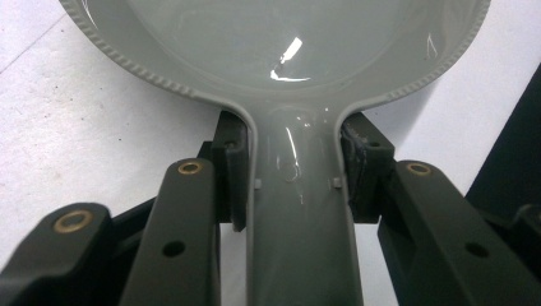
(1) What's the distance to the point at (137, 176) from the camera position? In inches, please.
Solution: 4.4
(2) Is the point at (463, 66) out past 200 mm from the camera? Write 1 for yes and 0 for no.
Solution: 0
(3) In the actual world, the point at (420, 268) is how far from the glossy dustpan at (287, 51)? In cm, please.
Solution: 9.5
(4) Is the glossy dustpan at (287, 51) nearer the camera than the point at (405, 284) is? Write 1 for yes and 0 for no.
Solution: 0
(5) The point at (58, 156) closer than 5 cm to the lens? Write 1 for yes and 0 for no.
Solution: 0
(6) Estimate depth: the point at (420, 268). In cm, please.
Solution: 6.1
